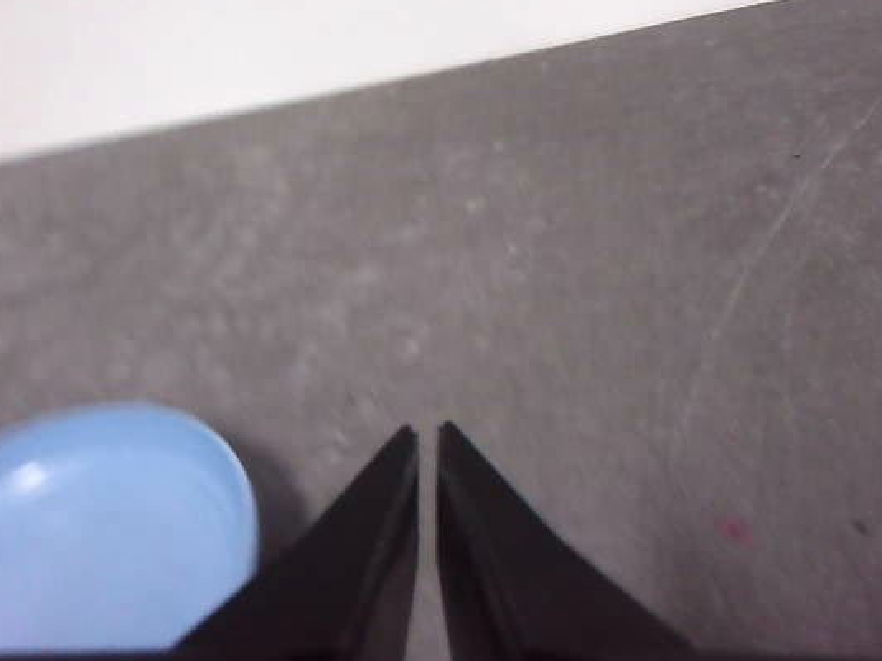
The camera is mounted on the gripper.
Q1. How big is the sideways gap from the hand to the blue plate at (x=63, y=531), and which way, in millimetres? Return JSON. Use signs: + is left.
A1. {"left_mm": 149}

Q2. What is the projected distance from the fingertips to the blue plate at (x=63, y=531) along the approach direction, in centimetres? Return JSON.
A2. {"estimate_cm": 14.4}

